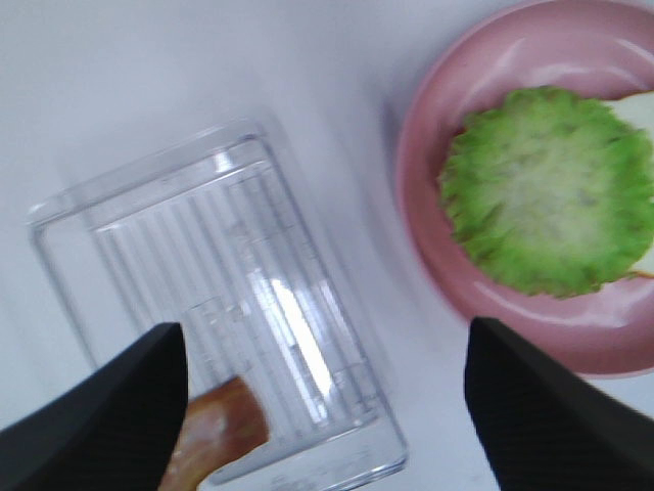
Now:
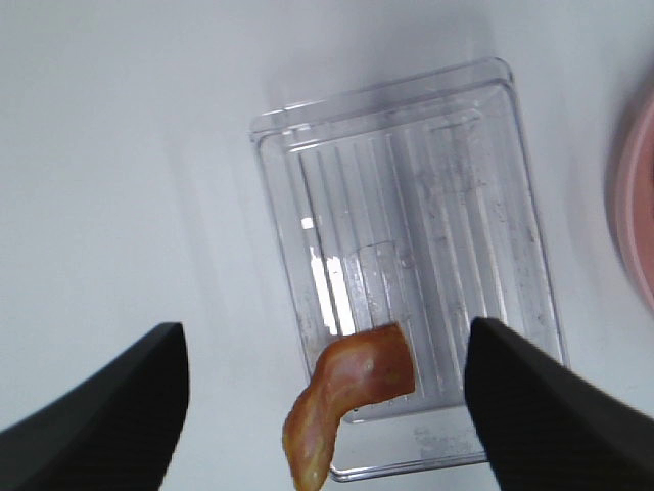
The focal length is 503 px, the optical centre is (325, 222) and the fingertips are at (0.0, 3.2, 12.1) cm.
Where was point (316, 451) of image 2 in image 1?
out of view
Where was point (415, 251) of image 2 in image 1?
[242, 302]
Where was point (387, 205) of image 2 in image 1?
[205, 263]
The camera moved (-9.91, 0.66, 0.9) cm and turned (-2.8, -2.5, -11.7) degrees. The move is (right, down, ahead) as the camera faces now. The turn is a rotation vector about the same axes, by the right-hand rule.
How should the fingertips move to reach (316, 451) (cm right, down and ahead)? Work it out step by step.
Same point in image 1: out of view, so can't triangulate
Estimated depth ≈ 24.5 cm
Right of the camera ≈ -0.4 cm
Down from the camera ≈ 11.0 cm
Offset = (right, down, depth) - fingertips = (-0.4, 11.0, 24.5) - (0.0, 3.2, 12.1) = (-0.4, 7.8, 12.4) cm
Between the fingers? no
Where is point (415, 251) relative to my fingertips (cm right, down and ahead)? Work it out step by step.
Same point in image 1: (242, 302)
Lens distortion: small
Without the rotation = (242, 302) rotated by (2.8, 2.5, 11.7) degrees = (253, 261)
Parallax in x = 253 - 415 = -162 px
Pixels from centre = 253 - 325 = -72 px
Depth = (focal length × move right - pixels from centre × move ahead) / parallax = (503 × (-9.91) - (-72) × 0.9) / (-162) = (-4984.73 - (-64.8)) / (-162) = -4919.93 / (-162) = 30.4 cm
Right of the camera = (x - centre x) × depth / focal length = (415 - 325) × 30.4 / 503 = 5.4 cm
Down from the camera = (y - centre y) × depth / focal length = (251 - 222) × 30.4 / 503 = 1.8 cm
Offset = (right, down, depth) - fingertips = (5.4, 1.8, 30.4) - (0.0, 3.2, 12.1) = (5.4, -1.4, 18.3) cm
Between the fingers? no
